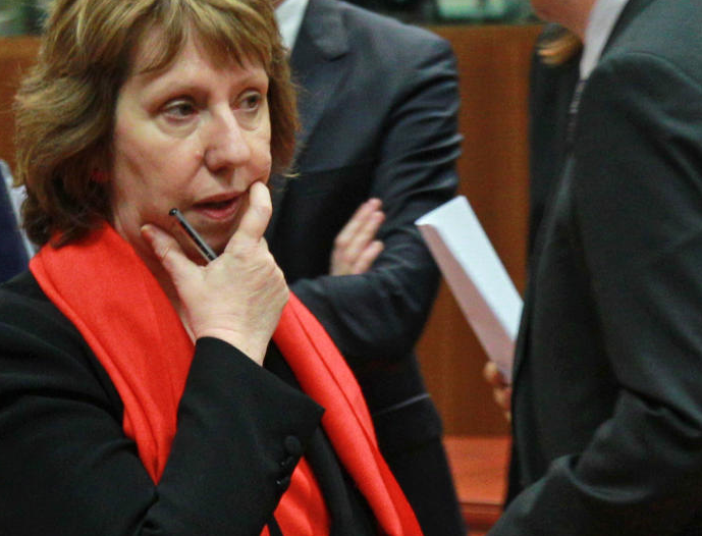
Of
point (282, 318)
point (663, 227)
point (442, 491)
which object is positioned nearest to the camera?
point (663, 227)

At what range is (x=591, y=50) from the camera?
11.0ft

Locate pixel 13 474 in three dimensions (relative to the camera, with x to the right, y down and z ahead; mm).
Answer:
(-334, 205, 2713)

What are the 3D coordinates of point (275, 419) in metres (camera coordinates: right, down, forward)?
(-0.08, 0.16, 2.92)

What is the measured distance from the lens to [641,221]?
2688 mm

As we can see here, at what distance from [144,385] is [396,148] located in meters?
1.97

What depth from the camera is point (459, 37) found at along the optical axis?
8.81 meters

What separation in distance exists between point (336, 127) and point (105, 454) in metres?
2.13

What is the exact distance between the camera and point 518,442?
3230mm

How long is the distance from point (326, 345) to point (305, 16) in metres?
1.58

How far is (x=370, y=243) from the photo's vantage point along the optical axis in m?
4.64

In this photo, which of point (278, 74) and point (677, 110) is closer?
point (677, 110)

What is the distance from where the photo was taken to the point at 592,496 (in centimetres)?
274

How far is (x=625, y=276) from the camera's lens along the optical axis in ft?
8.88

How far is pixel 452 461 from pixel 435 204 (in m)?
3.73

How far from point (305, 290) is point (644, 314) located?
1.82m

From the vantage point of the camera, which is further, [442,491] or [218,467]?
[442,491]

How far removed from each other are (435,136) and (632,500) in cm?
227

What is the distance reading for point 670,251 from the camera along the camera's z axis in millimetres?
2662

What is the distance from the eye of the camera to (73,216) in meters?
3.18

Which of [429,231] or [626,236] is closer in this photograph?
[626,236]

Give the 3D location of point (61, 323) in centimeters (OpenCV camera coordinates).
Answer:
(-31, 6, 293)

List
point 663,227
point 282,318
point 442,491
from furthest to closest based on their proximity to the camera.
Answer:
1. point 442,491
2. point 282,318
3. point 663,227
